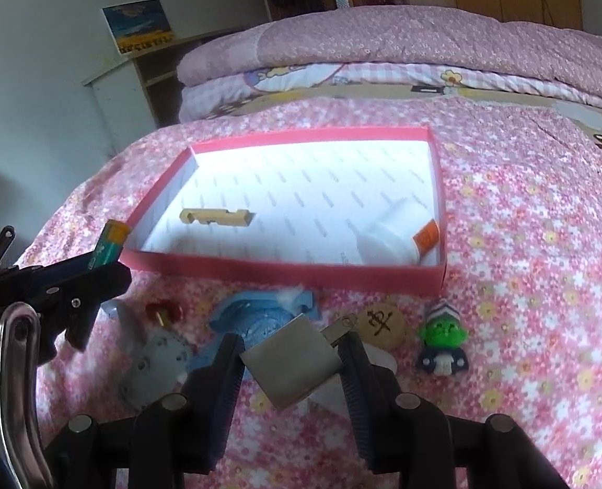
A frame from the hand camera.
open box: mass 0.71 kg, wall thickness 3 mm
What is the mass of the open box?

The open box has a mass of 0.71 kg.

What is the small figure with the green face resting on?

The small figure is on the flowered bedspread.

For my depth test, please say which of the surface at (x=137, y=41) and the flowered pink bedspread @ (x=544, y=253) is the farther object.

the surface at (x=137, y=41)

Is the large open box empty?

No, it isn't.

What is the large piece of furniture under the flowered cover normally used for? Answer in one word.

Sleeping

